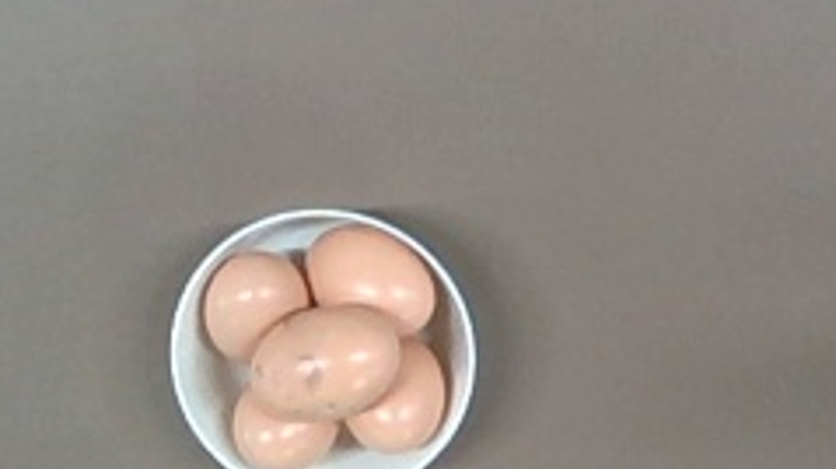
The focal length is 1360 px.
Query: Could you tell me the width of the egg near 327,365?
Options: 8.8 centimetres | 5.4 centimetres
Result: 5.4 centimetres
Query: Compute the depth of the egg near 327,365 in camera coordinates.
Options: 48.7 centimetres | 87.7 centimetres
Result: 48.7 centimetres
